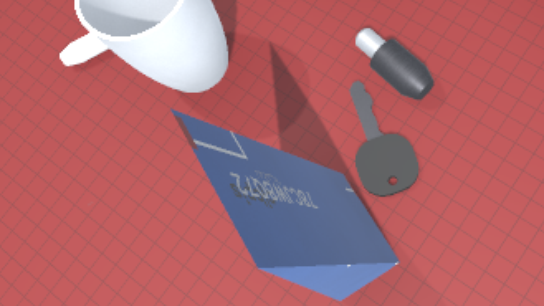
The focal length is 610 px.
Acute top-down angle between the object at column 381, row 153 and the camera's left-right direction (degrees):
74°
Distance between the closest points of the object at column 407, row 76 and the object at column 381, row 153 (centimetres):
0.8 centimetres
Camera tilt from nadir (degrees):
22°
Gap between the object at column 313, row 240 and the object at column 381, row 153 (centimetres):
0.4 centimetres
